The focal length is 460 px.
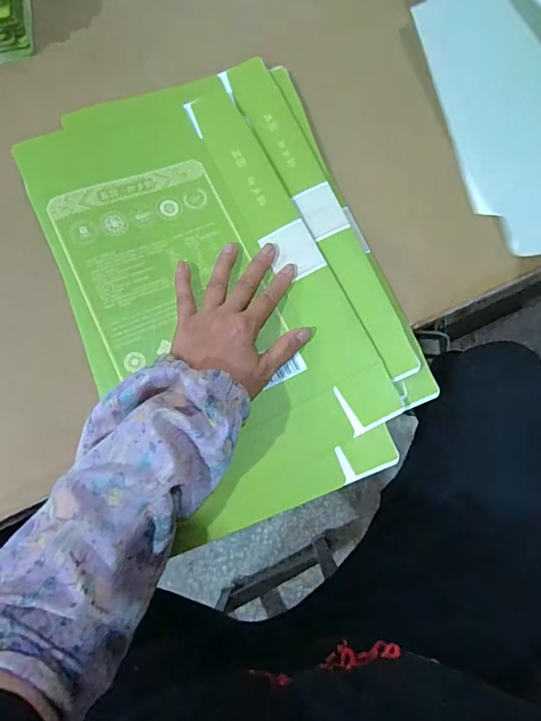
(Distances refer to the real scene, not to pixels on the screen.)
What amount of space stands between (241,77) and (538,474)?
0.500m

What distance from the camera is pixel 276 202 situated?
0.451 metres

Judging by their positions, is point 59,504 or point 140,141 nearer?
point 59,504

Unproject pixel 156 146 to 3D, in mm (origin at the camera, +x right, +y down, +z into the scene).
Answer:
(-117, -219, 462)

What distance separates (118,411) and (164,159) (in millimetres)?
265

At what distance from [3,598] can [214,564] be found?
0.860m

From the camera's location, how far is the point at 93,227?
425mm

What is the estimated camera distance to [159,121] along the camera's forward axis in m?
0.473

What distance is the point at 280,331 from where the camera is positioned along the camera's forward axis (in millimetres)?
422

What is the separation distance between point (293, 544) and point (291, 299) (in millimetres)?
816

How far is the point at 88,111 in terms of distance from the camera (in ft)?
1.540

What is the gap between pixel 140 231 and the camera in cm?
43.6

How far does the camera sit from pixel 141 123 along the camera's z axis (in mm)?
469

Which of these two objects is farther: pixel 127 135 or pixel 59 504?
pixel 127 135

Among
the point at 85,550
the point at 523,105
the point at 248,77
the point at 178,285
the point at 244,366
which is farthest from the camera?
the point at 523,105

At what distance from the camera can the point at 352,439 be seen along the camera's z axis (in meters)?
0.399

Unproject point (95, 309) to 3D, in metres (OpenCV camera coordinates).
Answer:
(-0.156, -0.045, 0.409)

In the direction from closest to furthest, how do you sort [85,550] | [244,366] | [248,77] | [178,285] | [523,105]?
1. [85,550]
2. [244,366]
3. [178,285]
4. [248,77]
5. [523,105]

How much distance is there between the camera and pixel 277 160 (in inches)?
18.08

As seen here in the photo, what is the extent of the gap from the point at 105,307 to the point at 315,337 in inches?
7.49

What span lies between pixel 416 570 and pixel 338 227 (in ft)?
1.041

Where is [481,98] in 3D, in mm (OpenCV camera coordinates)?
(278, -346, 583)

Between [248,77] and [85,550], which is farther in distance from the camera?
[248,77]
